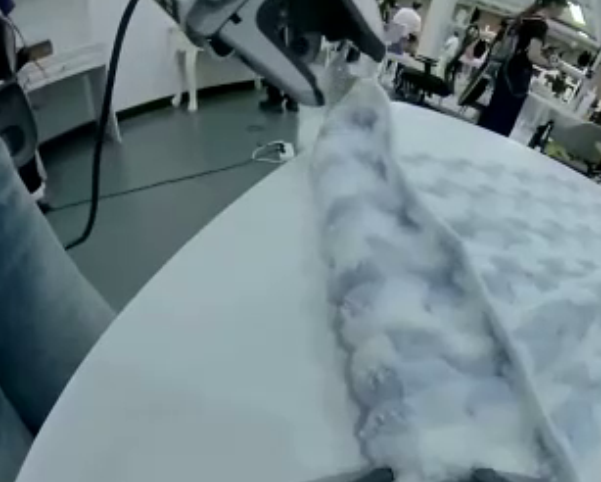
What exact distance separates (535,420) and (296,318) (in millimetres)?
129

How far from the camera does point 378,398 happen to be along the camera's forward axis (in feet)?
0.353

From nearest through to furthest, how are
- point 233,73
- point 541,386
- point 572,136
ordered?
point 541,386 → point 572,136 → point 233,73

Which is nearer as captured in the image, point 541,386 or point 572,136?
point 541,386

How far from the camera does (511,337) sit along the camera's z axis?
11.0 centimetres

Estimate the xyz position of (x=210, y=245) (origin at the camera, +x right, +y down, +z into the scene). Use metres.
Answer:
(-0.057, 0.002, 0.204)

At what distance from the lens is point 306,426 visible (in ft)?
0.365

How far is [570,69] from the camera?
8.992 feet

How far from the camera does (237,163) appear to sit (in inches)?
85.42

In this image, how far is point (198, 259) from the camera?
194 millimetres

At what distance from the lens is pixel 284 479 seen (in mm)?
95

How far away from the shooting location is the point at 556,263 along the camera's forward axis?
16.8cm

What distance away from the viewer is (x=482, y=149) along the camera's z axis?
350 mm

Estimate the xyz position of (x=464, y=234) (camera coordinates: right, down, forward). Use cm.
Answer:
(11.3, -1.0, 19.0)

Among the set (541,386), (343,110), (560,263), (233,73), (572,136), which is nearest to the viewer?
(541,386)

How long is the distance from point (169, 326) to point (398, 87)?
4524mm

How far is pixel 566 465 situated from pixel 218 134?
9.261ft

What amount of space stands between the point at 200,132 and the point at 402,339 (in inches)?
112.15

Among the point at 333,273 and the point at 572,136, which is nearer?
the point at 333,273

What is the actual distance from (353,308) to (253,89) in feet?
13.366

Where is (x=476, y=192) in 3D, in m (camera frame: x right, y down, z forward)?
(0.154, -0.052, 0.243)

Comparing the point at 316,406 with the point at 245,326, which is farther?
the point at 245,326

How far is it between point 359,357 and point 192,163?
2.289m
